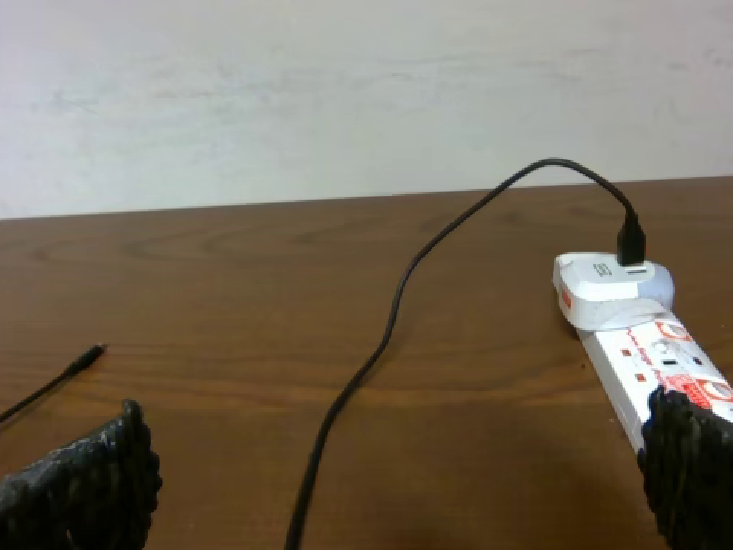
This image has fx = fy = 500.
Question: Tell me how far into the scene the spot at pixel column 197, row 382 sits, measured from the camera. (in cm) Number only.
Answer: 36.0

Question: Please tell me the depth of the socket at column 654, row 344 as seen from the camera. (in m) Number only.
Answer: 0.305

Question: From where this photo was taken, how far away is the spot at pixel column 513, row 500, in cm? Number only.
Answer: 25.5

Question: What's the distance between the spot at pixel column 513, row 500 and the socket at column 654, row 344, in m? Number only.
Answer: 0.138

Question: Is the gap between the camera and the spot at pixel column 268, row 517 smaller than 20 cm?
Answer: no

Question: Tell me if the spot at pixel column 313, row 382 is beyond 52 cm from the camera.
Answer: no

